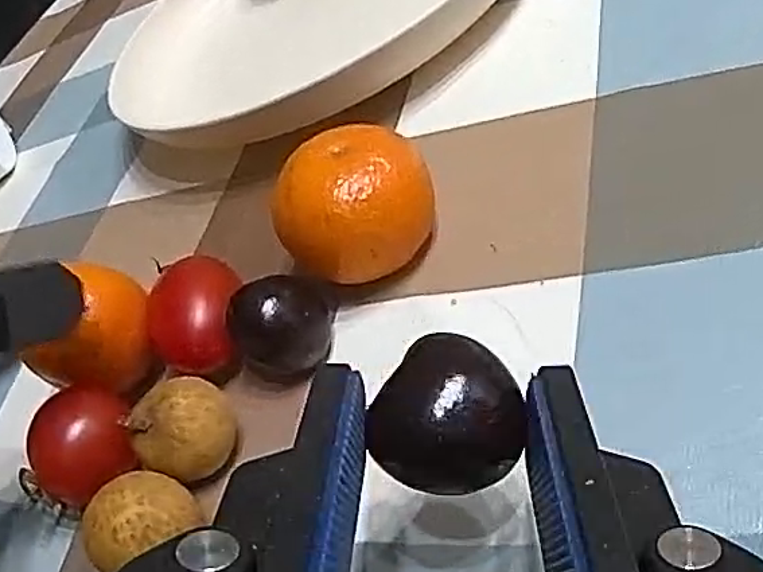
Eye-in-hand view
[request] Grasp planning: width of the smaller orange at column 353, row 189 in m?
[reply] 0.041 meters.
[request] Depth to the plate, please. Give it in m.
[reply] 0.346 meters.
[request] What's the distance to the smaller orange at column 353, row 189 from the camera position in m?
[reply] 0.196 meters.
